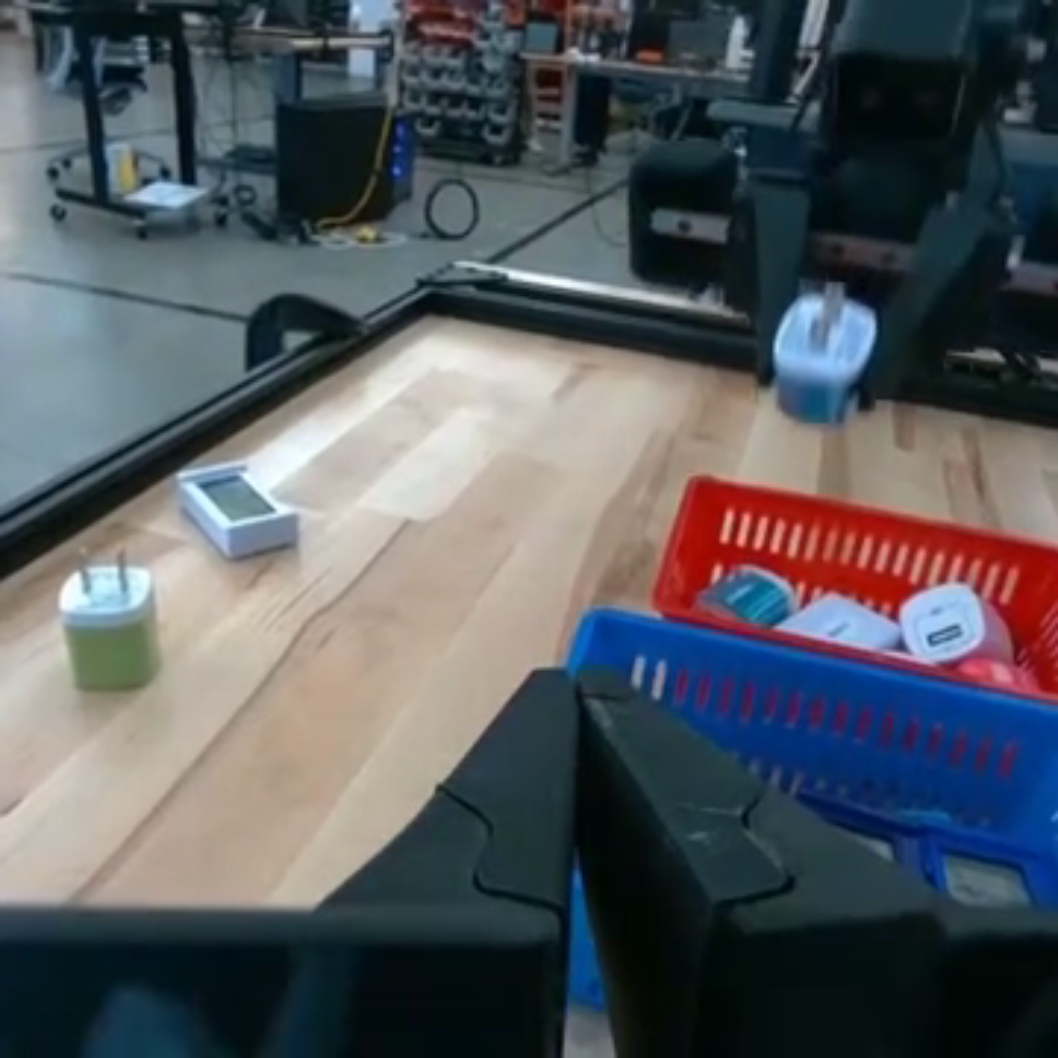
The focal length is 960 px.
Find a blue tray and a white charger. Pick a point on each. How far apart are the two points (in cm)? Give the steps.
Blue tray: pixel (891, 739), depth ≈ 29.2 cm
White charger: pixel (956, 630), depth ≈ 34.6 cm
Gap in the image plane ≈ 5.5 cm
Depth gap = 34.6 - 29.2 = 5.4 cm
Straight-line distance = sqrt(gap in the image plane^2 + depth gap^2) = sqrt(5.5^2 + 5.4^2) = 7.7 cm
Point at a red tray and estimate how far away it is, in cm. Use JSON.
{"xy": [844, 548], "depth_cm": 38.9}
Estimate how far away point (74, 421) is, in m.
2.487
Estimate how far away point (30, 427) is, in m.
2.431
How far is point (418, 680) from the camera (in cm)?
36.0
